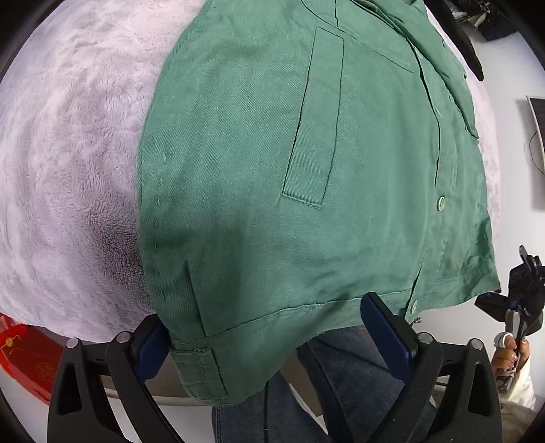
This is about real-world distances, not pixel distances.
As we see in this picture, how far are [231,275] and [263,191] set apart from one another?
3.9 cm

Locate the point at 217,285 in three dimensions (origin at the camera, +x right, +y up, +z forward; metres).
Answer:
(-0.024, -0.022, 0.084)

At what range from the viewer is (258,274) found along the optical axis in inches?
3.68

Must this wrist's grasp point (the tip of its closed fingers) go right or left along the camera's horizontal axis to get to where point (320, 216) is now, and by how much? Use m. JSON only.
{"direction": "right", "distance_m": 0.023}

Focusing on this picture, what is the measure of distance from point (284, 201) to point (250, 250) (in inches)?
1.05

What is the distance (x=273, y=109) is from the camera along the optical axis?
0.087 meters

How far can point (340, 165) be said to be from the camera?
104mm

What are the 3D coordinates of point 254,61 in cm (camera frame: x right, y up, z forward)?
(-1.0, 8.4, 7.9)

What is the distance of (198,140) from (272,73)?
2.11 inches

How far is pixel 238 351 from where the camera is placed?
0.288 ft

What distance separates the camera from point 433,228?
15.7 centimetres

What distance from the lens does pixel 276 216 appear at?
0.307 feet

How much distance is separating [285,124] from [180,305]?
0.304 feet

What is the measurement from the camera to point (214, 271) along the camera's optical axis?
0.083m

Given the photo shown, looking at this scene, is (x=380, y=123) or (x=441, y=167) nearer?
(x=380, y=123)

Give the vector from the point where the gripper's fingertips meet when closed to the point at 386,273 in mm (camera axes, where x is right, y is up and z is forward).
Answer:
(81, 5, 4)

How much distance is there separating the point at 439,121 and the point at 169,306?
27.1 centimetres

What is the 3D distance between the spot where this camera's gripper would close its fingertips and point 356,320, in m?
0.066

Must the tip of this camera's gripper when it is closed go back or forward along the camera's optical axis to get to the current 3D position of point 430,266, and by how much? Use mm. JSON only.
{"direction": "forward", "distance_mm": 38}

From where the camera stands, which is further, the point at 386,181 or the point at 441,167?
the point at 441,167

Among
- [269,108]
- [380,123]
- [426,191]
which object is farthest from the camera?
[426,191]

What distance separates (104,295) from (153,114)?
89 mm

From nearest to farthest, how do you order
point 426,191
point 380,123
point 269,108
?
point 269,108
point 380,123
point 426,191

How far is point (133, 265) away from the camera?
0.272ft

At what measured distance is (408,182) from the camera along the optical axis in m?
0.129

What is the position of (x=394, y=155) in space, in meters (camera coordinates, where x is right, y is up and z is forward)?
(0.082, 0.052, 0.120)

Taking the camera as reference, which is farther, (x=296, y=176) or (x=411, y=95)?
(x=411, y=95)
